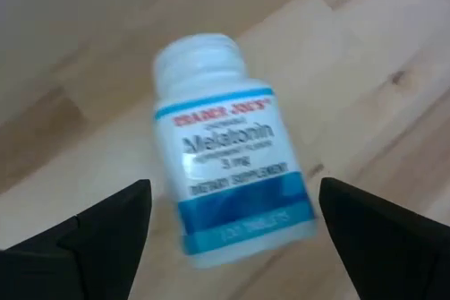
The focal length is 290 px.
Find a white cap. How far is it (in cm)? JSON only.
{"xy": [203, 53], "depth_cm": 11.5}
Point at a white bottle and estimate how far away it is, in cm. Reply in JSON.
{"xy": [233, 169], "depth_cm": 10.1}
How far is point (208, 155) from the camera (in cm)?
10.1
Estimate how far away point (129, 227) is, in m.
0.083
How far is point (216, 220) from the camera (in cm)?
9.5
